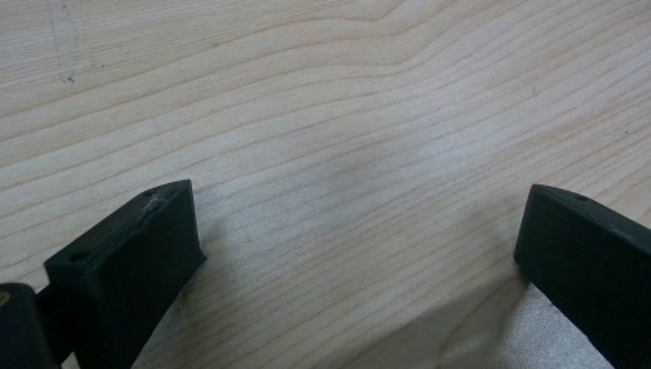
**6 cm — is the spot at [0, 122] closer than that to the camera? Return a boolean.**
false

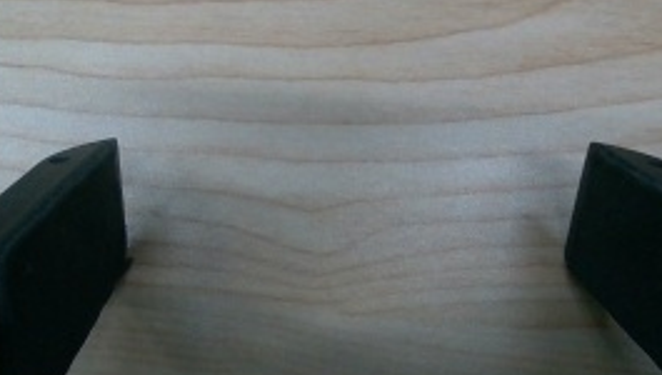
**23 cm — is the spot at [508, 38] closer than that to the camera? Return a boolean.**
true

